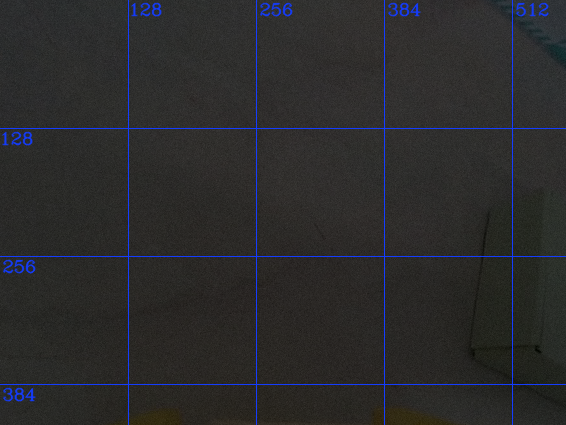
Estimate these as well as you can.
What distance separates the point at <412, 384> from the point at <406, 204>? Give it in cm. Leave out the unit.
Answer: 10.3
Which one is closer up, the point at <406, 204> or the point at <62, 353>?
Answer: point at <62, 353>
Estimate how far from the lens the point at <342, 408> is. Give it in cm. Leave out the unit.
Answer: 23.6
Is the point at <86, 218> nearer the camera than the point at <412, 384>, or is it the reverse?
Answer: point at <86, 218>
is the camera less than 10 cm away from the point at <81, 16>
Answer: No.
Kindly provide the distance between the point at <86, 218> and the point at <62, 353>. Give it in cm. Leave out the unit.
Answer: 5.4
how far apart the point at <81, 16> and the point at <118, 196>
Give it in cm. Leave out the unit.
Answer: 8.5
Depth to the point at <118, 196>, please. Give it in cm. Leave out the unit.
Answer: 21.1
